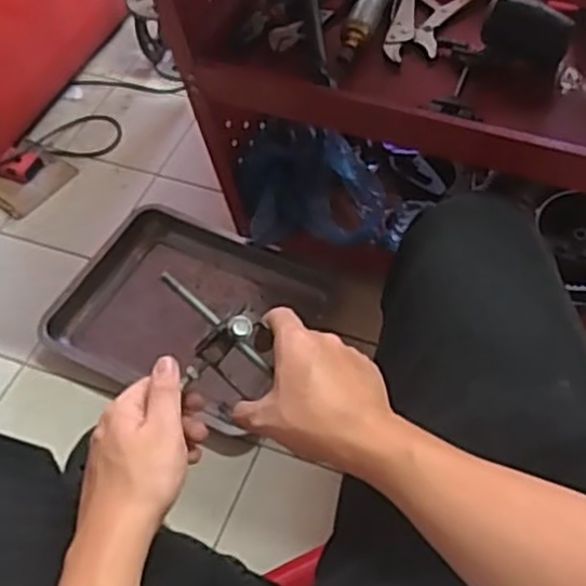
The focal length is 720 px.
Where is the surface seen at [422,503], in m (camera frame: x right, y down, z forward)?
(0.072, 0.115, 0.397)

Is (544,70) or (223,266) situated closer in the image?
(544,70)

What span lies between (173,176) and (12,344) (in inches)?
14.78

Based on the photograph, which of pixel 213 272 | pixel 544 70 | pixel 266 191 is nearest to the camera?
pixel 544 70

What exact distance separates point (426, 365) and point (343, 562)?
0.136m

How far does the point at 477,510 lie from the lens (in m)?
0.377

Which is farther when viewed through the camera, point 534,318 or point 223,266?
point 223,266

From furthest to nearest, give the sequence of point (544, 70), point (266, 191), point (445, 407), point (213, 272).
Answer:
point (213, 272)
point (266, 191)
point (544, 70)
point (445, 407)

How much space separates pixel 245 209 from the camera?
1057 mm

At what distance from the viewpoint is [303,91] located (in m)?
0.842

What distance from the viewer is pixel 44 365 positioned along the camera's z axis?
1.135m

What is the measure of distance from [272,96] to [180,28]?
0.413 feet

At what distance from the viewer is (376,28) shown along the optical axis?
88.5 cm

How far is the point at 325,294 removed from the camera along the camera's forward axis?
3.684 ft

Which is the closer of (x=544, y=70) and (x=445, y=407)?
(x=445, y=407)

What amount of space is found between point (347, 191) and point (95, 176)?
1.695ft

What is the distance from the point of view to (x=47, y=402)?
1.119 m

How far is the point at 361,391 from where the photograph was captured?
45.6 centimetres

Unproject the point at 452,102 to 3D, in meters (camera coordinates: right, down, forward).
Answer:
(0.188, -0.224, 0.823)

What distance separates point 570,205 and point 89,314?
74.0 cm

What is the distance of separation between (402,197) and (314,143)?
0.155 metres

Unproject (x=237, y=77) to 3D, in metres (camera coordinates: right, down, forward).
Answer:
(-0.063, -0.254, 0.856)

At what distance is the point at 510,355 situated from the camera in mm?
454
